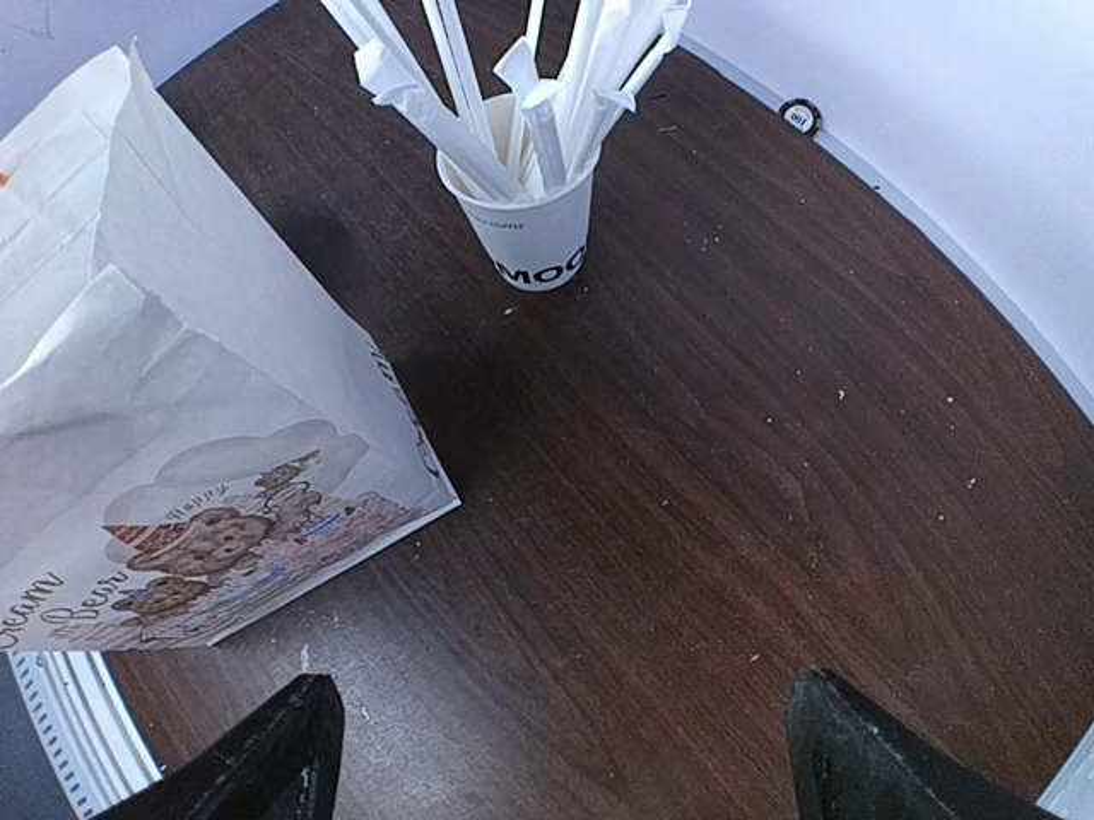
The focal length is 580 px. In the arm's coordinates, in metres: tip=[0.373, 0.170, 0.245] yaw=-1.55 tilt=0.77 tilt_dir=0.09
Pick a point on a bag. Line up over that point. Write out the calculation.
Bag: at (257, 462)
Going straight down, the gripper lands at: (590, 645)
Gap right in the image ≈ -0.104 m
Gap up in the image ≈ 0.063 m
Image right, in the arm's axes = (cos(yaw), sin(yaw)) = (cos(-1.55), sin(-1.55)) = (0.021, -1.000)
Image up, in the arm's axes = (-sin(yaw), cos(yaw)) = (1.000, 0.021)
Move = gap right × image right + gap up × image up = -0.104 × (0.021, -1.000) + 0.063 × (1.000, 0.021) = (0.061, 0.105) m
Goal = tip + move = (0.373, 0.170) + (0.061, 0.105) = (0.434, 0.275) m
Distance to move = √(0.061² + 0.105²) = 0.121 m
Lined up before moving (within 0.02 m)? 0.121 ≥ 0.02, so no
